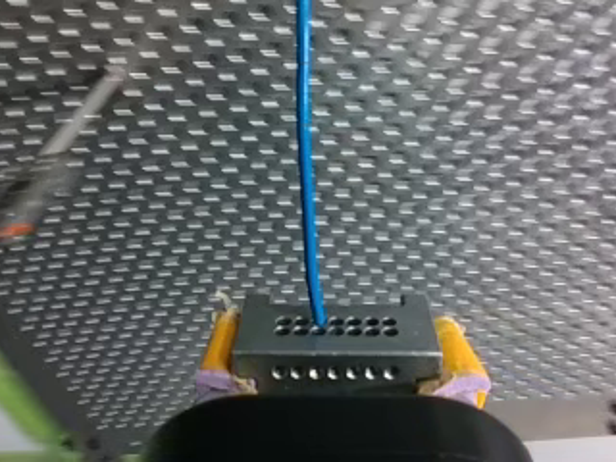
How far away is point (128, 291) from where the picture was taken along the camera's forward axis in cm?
46.2

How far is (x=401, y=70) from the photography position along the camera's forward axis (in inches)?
13.15

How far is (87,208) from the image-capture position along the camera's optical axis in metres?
0.414

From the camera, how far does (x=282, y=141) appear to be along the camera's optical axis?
1.210 ft

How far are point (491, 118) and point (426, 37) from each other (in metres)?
0.065

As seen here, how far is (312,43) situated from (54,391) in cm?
41.3

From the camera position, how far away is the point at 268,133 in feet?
1.202

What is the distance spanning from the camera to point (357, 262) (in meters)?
0.425

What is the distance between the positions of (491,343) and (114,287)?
303 millimetres

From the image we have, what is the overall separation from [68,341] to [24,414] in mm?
134

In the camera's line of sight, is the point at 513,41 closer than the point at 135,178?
Yes

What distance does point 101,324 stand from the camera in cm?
48.7

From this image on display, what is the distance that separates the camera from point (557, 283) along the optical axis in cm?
41.9

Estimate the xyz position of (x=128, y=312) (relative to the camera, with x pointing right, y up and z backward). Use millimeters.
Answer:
(-146, -67, -476)

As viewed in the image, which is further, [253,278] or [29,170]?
[253,278]

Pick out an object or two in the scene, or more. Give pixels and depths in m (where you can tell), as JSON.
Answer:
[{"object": "connector", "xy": [333, 359]}, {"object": "perforated table", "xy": [543, 145], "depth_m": 0.355}]

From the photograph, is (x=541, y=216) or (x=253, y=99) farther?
(x=541, y=216)

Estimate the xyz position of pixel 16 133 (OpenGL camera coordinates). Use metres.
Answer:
(-0.186, 0.062, -0.382)
